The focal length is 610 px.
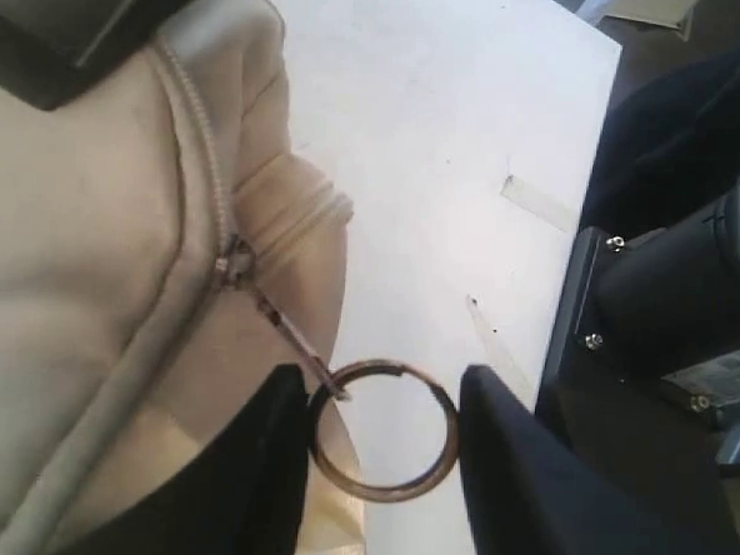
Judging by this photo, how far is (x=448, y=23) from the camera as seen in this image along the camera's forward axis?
0.429 meters

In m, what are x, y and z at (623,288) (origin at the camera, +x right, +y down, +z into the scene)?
(0.133, 0.005, 0.324)

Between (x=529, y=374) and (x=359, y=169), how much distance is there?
0.140 m

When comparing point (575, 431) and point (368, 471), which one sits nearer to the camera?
point (368, 471)

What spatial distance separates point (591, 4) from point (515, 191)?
5.554 ft

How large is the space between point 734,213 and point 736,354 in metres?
0.070

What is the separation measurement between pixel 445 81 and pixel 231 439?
1.157 feet

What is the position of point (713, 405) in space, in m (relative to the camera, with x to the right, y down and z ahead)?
(0.187, 0.069, 0.341)

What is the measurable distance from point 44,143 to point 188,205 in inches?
1.19

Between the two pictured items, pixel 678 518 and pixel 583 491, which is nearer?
pixel 583 491

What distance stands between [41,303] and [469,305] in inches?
9.06

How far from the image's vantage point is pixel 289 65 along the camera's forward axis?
35.1cm

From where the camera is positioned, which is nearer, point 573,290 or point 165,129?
point 165,129

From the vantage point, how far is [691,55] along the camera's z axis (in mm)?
2087

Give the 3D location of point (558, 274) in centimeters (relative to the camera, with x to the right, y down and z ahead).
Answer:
(10.9, -0.2, 35.6)

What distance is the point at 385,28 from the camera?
400 millimetres

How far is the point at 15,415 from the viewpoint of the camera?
11.8 centimetres

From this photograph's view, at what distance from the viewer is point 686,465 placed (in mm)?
319

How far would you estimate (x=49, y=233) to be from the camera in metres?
0.125

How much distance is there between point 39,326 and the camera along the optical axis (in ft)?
0.398

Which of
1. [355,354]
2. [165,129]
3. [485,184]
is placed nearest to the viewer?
[165,129]

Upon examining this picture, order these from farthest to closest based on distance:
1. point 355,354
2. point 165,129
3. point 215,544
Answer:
point 355,354, point 165,129, point 215,544

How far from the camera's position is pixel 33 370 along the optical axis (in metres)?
0.120
